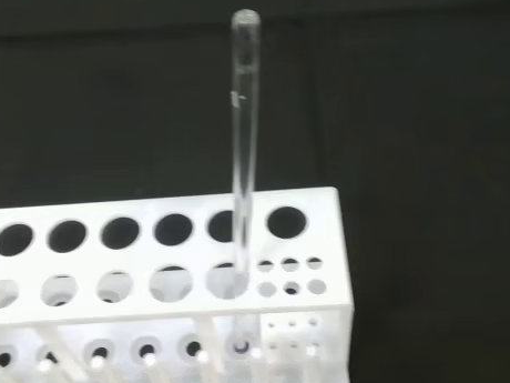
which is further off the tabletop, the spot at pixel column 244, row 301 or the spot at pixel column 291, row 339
spot at pixel column 244, row 301
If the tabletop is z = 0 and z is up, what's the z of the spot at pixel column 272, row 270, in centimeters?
8.9
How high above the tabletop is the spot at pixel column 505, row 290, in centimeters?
0.0
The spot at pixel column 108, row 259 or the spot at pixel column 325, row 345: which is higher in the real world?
spot at pixel column 108, row 259
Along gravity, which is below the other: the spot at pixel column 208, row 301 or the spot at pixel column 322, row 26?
spot at pixel column 322, row 26
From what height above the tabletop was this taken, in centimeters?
38.5
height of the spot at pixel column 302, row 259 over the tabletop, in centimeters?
9.0
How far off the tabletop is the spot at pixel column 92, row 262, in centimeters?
8.9
